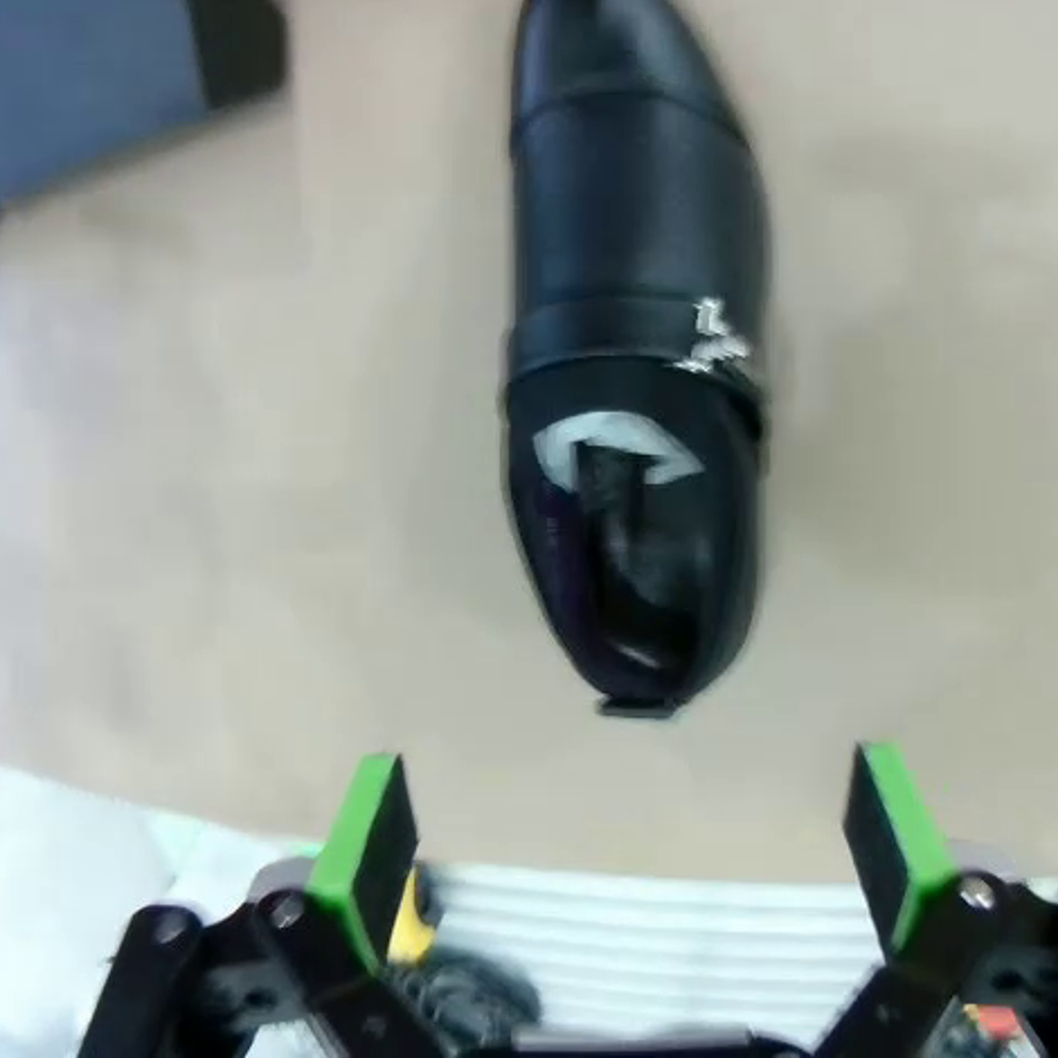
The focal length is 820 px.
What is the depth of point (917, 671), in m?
0.33
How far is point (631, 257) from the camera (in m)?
0.23
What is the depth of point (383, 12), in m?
0.28
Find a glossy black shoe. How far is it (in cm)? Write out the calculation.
Position in the image: (642, 235)
Endpoints: (510, 344), (760, 348)
Apparent size = √((760 − 510)² + (348 − 344)²) = 250 px
Physical size ≈ 7.7 cm
Depth = focal length × physical size ÷ apparent size = 820 × 7.7 ÷ 250 = 25.3 cm
